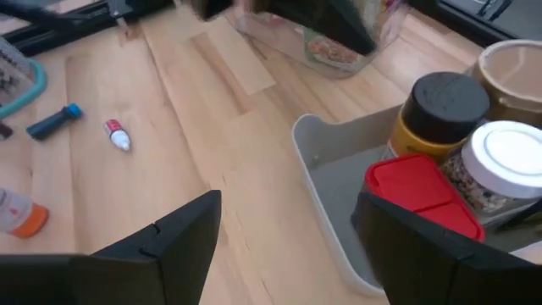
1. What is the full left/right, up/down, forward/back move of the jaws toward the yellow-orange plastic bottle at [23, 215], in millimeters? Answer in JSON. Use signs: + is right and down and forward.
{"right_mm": -251, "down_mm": 94, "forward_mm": 133}
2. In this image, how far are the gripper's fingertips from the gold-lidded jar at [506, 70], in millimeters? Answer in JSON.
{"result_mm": 177}
